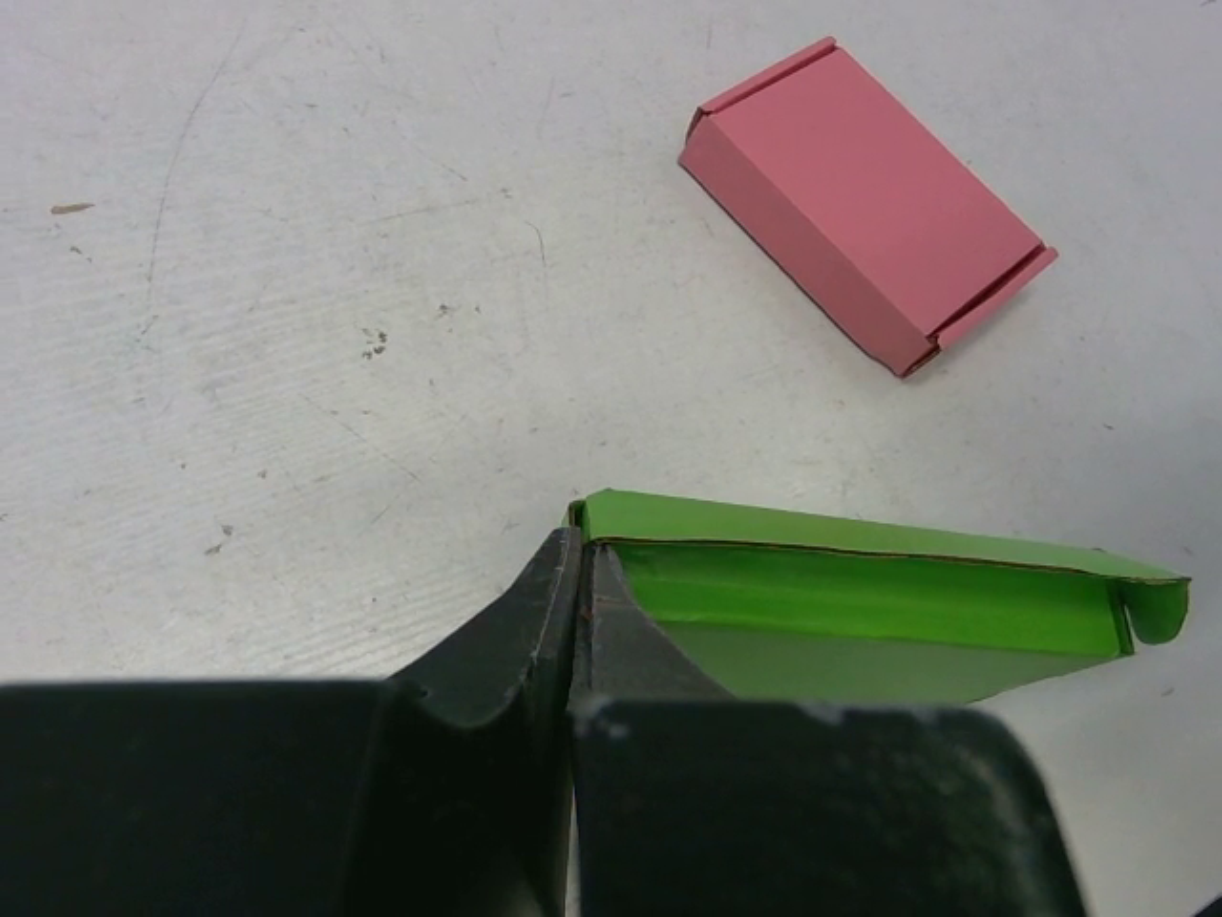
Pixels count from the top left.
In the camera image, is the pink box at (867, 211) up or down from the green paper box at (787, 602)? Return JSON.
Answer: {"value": "up"}
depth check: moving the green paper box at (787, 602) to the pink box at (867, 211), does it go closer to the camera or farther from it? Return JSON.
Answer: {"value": "farther"}
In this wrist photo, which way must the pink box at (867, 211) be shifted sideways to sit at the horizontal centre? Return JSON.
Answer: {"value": "left"}
